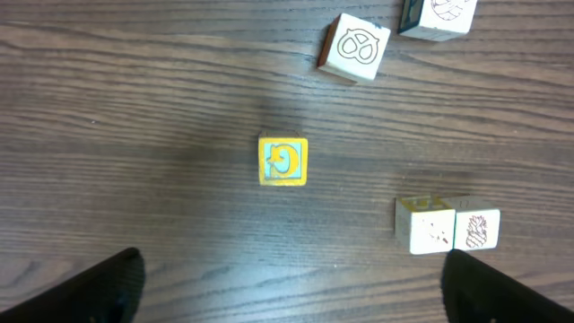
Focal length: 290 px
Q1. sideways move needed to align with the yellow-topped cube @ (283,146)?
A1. 0.2 centimetres to the left

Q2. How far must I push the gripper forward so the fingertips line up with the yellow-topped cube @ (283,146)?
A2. about 8.8 centimetres

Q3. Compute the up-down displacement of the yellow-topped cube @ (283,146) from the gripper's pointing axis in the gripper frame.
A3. 0.4 centimetres up

